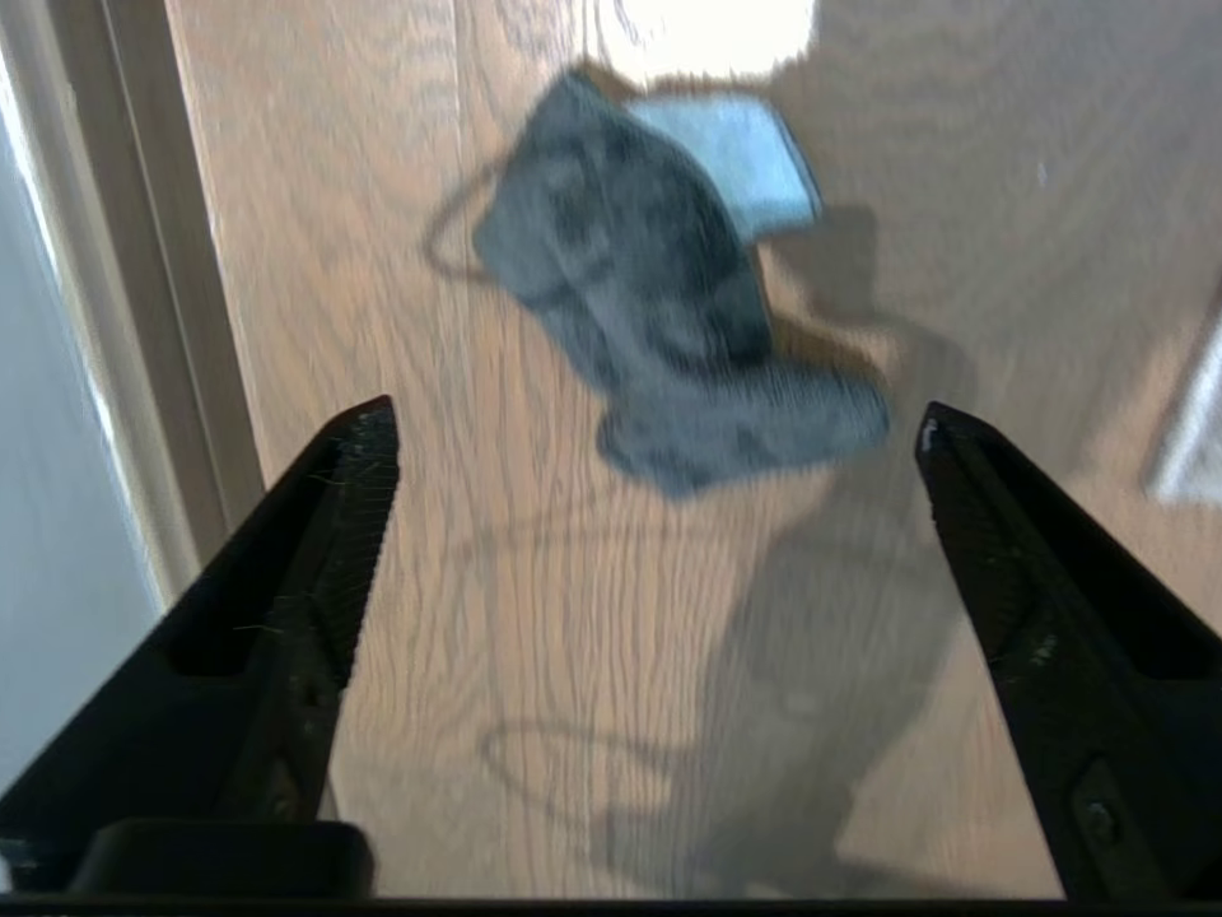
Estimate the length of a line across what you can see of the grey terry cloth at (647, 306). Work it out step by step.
Real size ≈ 15.9 cm
Endpoints: (518, 143), (777, 469)
Size in the image = sqrt((777 - 518)^2 + (469 - 143)^2) = 416 px
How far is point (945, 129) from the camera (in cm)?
28.3
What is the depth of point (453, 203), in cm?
33.3
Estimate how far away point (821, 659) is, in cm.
42.0
